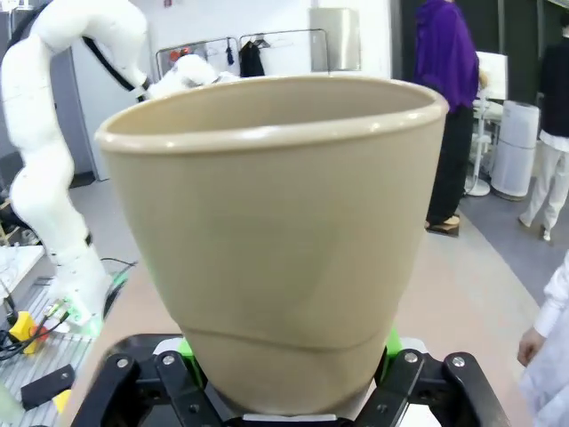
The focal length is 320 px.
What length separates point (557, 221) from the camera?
202.1 cm

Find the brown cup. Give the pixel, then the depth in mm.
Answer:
[276, 231], 53 mm

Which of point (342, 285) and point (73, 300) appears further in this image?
point (73, 300)

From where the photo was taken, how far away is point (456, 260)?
71.11 inches

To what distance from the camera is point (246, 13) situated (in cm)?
318.0

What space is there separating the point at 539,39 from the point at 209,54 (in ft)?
14.909

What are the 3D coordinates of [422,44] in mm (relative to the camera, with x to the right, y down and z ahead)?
(855, -1138, 1725)

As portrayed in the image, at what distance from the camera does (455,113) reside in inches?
66.16

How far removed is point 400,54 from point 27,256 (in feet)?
13.782

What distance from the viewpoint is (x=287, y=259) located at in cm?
5.7

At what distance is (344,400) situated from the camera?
92mm

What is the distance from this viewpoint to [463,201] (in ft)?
8.002

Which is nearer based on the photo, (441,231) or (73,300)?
(73,300)

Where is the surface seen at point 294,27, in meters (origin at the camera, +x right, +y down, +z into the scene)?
(0.067, -2.284, 3.314)

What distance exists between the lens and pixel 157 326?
45.4 cm

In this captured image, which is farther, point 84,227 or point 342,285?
point 84,227

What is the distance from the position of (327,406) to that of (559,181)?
2484 millimetres

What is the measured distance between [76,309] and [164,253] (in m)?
0.748
